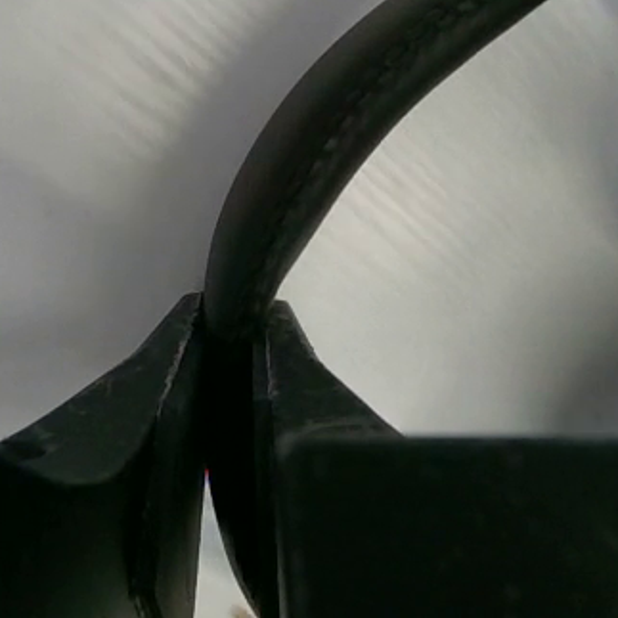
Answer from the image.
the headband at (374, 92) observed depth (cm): 11.6
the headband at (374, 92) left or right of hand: right
